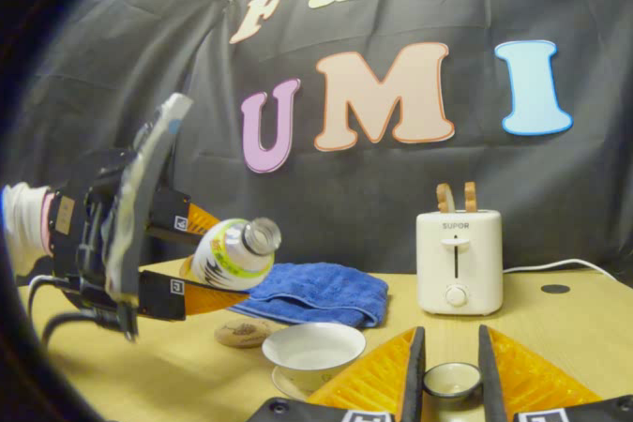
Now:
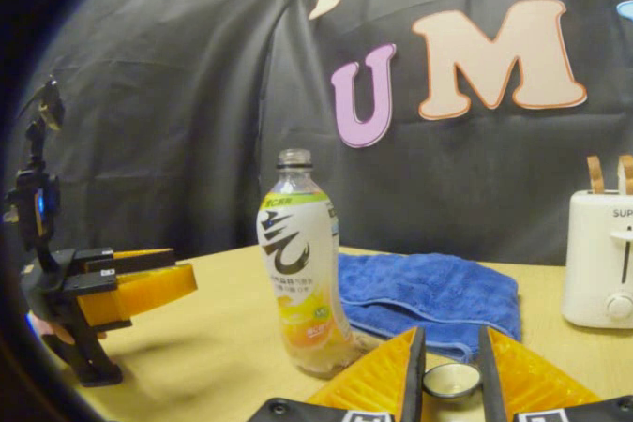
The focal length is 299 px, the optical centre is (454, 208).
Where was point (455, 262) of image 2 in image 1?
[337, 268]
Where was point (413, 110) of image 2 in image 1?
[309, 141]
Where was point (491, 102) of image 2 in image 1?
[375, 137]
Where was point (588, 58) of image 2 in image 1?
[461, 96]
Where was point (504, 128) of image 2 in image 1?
[385, 158]
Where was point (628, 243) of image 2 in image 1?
[456, 247]
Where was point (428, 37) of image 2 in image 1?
[327, 76]
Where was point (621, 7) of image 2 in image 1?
[498, 48]
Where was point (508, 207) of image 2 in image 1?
[386, 225]
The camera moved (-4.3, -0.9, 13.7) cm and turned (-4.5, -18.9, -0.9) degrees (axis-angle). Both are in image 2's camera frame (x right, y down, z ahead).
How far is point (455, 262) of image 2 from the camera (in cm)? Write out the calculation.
Same point in image 1: (337, 268)
Lens distortion: too large to triangulate
Depth by eye ≈ 46.3 cm
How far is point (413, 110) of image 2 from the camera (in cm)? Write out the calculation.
Same point in image 1: (309, 141)
Lens distortion: too large to triangulate
Depth by eye ≈ 73.9 cm
